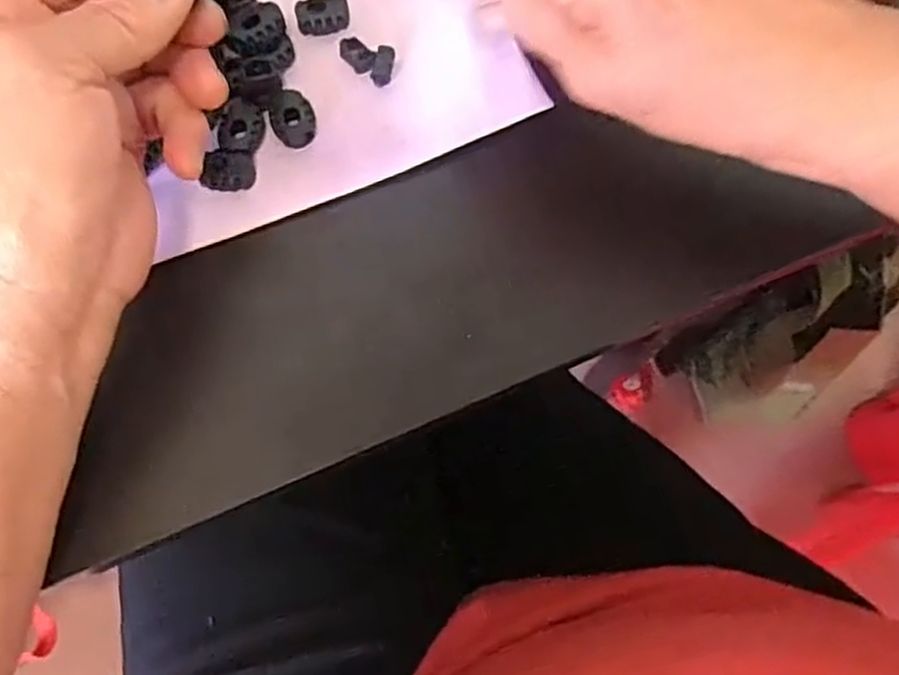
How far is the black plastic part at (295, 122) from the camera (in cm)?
30.7
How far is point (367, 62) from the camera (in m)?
0.314
